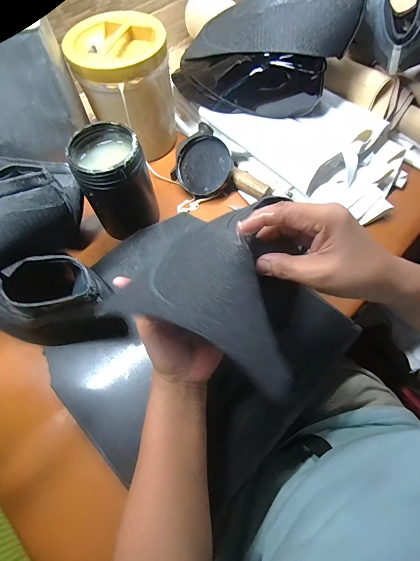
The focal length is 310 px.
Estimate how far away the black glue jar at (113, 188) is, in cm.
44.1
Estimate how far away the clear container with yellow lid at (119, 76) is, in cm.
49.8
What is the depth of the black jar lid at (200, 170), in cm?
50.7
